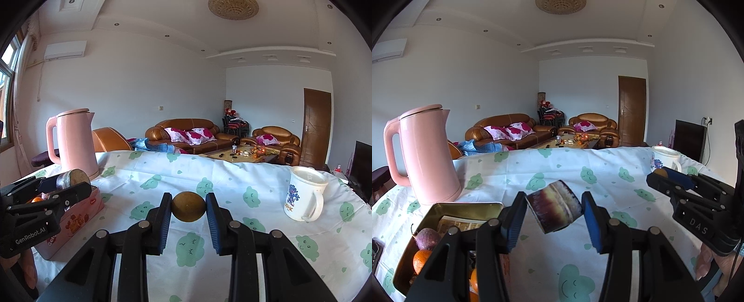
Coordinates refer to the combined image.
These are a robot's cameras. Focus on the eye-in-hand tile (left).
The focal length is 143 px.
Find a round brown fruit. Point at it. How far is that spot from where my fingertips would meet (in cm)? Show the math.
Where the fingertips would meet: at (188, 199), depth ≈ 12.9 cm
Round brown fruit: at (189, 206), depth ≈ 10.5 cm
Ahead = object depth - fingertip depth = 10.5 - 12.9 = -2.4 cm
Right of the fingertips ≈ 0.0 cm
Down from the fingertips ≈ -0.1 cm
Straight-line distance = sqrt(ahead^2 + right^2 + down^2) = sqrt((-2.4)^2 + 0.0^2 + (-0.1)^2) = 2.4 cm
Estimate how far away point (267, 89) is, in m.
3.342
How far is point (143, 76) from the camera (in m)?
2.426
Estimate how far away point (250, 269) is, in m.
0.042
